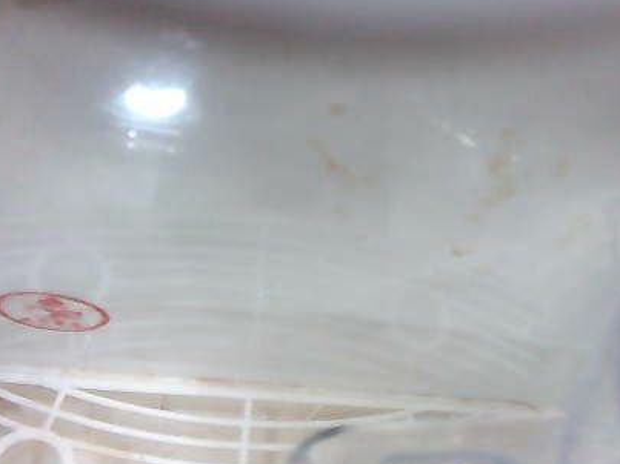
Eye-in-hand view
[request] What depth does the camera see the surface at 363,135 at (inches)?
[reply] 4.1 inches
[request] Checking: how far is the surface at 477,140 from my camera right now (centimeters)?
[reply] 10.4 centimeters
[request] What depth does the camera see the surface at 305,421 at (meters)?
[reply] 0.226 meters
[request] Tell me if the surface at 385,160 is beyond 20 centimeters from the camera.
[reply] no
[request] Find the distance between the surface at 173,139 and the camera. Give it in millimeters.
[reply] 109 millimeters
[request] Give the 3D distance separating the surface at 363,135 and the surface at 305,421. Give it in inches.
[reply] 5.6 inches
